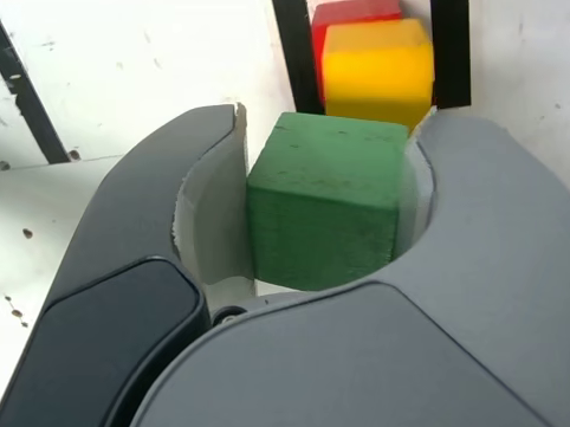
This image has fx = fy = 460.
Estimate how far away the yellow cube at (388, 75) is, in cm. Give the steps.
Actual span ≈ 4.2 cm
Opposite edges: (323, 75), (433, 75)
Span in the image = 433 - 323 = 110 px
Depth = focal length · actual span / span in the image = 460 · 4.2 / 110 = 17.6 cm
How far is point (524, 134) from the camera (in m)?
0.257
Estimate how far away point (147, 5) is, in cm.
26.3
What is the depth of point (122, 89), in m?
0.294
